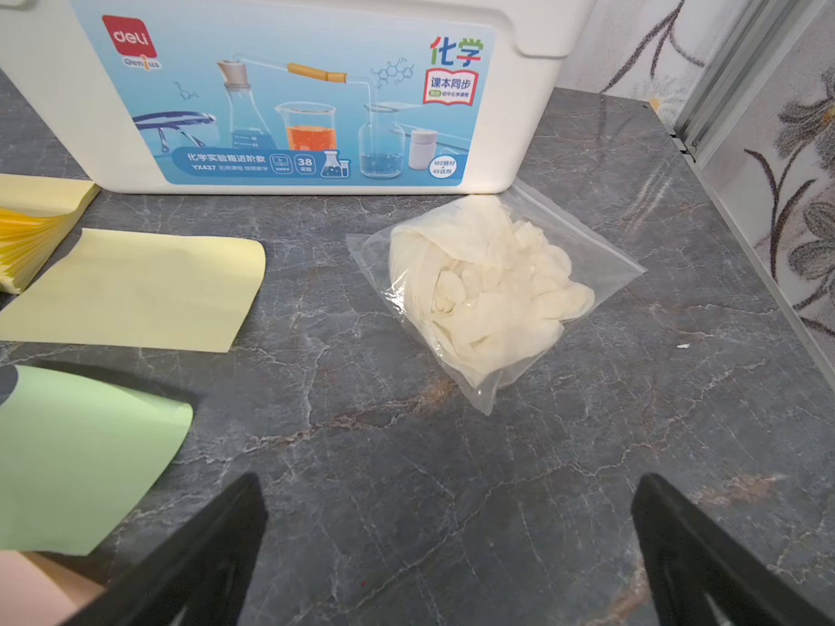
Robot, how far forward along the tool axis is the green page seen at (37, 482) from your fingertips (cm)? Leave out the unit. 3.6
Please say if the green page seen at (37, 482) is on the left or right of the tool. left
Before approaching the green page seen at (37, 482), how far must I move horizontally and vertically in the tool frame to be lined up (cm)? 16.2 left, 4.4 down
